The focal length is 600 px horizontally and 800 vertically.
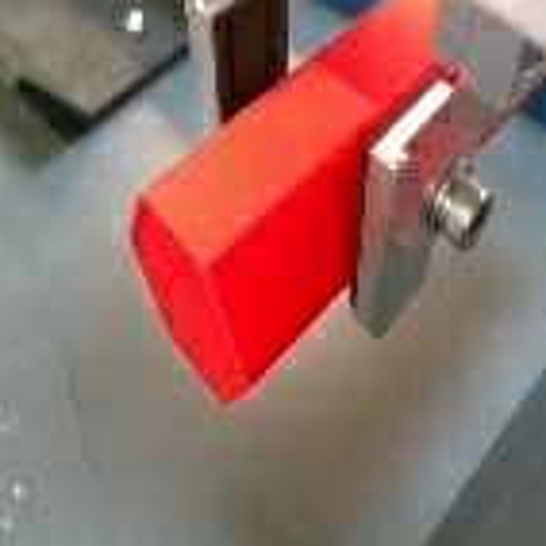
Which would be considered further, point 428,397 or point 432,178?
point 428,397

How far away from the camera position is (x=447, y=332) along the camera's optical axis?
22.4 centimetres

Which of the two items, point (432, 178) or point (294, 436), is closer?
point (432, 178)

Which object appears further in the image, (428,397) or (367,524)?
(428,397)

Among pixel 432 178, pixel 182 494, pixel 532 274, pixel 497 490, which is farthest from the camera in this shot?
pixel 532 274

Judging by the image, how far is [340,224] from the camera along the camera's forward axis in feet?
0.405

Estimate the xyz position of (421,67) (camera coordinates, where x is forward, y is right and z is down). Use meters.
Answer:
(0.131, 0.032, -0.033)

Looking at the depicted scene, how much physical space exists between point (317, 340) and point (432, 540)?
2.81 inches

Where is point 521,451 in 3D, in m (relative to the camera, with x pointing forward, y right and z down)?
(0.180, 0.076, 0.041)

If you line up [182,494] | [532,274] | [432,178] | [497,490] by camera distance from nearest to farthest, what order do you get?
1. [432,178]
2. [497,490]
3. [182,494]
4. [532,274]

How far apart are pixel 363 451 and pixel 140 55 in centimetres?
18.9

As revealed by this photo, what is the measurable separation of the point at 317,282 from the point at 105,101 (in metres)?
0.195

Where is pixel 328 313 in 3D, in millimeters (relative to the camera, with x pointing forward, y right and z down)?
(230, 21, 12)

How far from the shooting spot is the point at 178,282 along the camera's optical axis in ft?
0.386

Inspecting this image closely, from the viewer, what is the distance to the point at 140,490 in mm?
196

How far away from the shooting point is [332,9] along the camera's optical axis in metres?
0.331

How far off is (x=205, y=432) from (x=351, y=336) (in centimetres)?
6.1

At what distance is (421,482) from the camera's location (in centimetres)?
19.4

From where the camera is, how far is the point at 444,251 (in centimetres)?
24.4

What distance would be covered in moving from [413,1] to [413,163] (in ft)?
0.161

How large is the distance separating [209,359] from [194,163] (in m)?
0.030

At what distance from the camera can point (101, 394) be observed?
0.705ft

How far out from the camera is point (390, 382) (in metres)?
0.214
